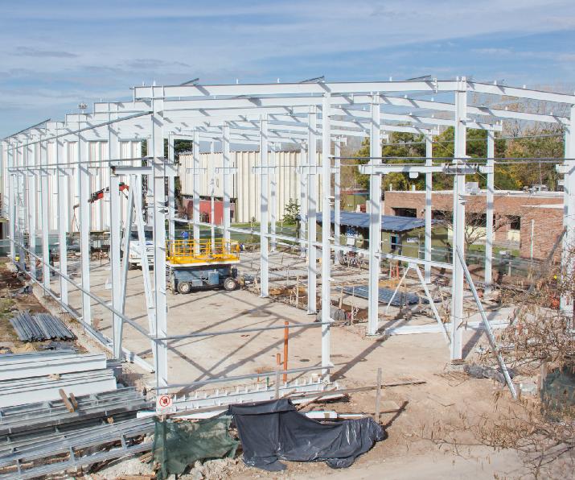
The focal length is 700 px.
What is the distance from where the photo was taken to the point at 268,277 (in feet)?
81.5

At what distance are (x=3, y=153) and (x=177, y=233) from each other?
10099 millimetres

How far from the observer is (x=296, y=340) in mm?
17391

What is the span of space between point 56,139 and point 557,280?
1497 centimetres

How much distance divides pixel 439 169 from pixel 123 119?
6.96 meters

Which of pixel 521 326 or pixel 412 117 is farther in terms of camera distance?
pixel 412 117

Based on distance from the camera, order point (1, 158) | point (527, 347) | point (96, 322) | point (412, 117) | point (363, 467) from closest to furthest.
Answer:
point (527, 347) → point (363, 467) → point (96, 322) → point (412, 117) → point (1, 158)

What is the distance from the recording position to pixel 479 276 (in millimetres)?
24578

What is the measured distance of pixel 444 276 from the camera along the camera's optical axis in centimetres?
2391

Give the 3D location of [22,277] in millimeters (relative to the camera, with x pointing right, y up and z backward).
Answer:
(-10555, -1492, -27781)

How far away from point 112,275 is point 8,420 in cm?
539

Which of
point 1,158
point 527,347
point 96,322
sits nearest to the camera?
point 527,347

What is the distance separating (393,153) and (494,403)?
31.4 metres

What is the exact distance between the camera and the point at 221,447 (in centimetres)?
1059

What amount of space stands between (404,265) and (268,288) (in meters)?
6.61

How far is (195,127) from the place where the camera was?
1110 inches

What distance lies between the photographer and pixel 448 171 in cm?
1512

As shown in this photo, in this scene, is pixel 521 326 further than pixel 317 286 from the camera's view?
No

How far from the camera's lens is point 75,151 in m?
32.9

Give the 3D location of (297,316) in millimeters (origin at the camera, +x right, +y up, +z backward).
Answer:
(278, -2189, -20062)

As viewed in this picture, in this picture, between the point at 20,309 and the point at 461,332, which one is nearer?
the point at 461,332

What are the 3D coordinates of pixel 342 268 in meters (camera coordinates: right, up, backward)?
(2.24, -1.17, -28.47)

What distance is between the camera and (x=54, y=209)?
35188 millimetres
